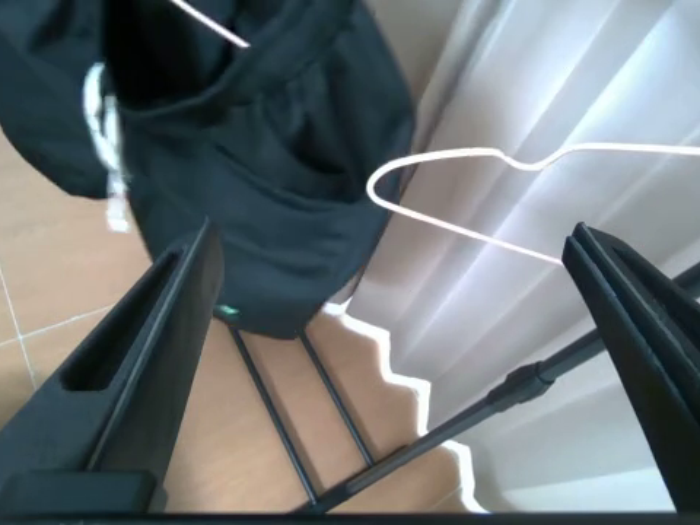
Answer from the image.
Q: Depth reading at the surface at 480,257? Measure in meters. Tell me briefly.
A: Close to 0.92m.
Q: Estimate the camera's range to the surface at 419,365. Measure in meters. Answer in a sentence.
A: That's 1.33m.
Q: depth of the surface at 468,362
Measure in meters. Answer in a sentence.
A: I'd estimate 1.13m.
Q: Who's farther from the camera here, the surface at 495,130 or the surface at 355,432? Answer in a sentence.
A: The farther one is the surface at 355,432.
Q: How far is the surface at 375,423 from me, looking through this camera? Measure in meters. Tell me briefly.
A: 1.25m, roughly.
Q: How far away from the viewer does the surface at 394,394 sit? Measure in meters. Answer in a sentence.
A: It's roughly 1.30m from the lens.
